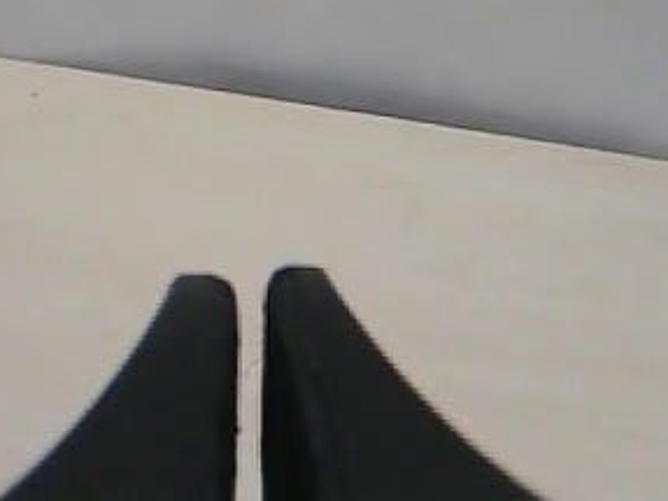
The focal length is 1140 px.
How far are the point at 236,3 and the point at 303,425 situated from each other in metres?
0.521

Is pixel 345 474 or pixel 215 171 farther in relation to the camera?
pixel 215 171

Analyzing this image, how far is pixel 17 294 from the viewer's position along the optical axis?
1.626ft

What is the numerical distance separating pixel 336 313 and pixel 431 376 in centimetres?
40.6

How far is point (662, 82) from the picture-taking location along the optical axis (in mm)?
618

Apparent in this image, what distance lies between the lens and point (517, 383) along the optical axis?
1.682 feet

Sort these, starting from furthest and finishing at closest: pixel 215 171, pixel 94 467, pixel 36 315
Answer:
1. pixel 215 171
2. pixel 36 315
3. pixel 94 467

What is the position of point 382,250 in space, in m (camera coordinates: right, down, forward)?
(0.023, 0.000, 0.552)

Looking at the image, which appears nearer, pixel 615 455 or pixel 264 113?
pixel 615 455

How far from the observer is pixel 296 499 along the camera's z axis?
3.63 inches

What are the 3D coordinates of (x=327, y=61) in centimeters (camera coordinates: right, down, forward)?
(-0.3, -10.1, 61.5)

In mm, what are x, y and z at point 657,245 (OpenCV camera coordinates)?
(156, -4, 587)

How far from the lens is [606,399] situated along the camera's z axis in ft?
1.695

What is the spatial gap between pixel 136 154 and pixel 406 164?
0.456 ft

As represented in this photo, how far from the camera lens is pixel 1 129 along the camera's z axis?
0.563 m

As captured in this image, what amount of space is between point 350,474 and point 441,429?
0.010 metres

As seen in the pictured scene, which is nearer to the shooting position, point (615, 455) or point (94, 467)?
point (94, 467)

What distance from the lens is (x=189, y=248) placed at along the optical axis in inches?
20.91

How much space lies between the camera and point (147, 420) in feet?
0.281

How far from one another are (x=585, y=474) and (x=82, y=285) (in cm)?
22.1

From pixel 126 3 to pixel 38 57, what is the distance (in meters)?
0.064

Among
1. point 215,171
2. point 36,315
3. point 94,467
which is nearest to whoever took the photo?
point 94,467

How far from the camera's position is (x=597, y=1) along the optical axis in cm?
58.2
